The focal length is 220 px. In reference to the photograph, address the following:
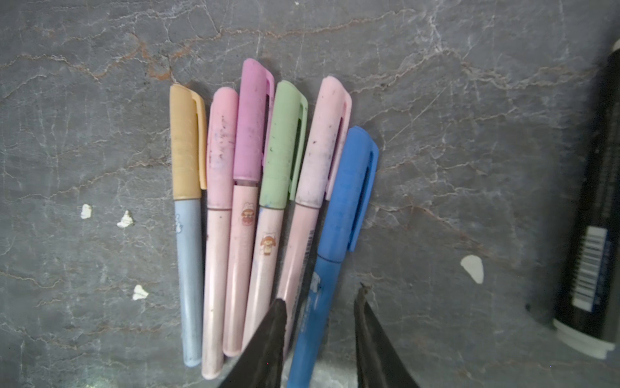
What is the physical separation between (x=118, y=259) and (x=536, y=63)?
0.240 meters

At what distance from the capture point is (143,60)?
134 millimetres

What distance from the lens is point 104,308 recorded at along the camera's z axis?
0.131 m

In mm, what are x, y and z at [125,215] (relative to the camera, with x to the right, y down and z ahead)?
(-116, 16, 131)

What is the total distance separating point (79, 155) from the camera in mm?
139

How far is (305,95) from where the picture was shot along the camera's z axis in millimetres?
117

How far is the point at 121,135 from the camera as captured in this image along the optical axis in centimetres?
13.4

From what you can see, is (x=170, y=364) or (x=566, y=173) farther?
(x=170, y=364)

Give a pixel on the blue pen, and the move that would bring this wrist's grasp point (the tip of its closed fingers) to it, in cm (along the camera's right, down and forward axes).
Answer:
[335,242], offset (0.9, -2.7, 0.6)

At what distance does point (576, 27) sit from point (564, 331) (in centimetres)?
12.2

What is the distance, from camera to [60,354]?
0.135 meters

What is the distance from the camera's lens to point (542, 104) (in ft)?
0.322

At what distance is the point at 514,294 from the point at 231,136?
14.8 centimetres

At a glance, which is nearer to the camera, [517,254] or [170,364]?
[517,254]

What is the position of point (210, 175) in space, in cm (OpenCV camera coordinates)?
(-5.5, -0.5, 11.1)

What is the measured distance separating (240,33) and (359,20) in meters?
0.066

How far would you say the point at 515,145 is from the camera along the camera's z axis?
0.099 meters

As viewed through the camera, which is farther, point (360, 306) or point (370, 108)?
point (370, 108)
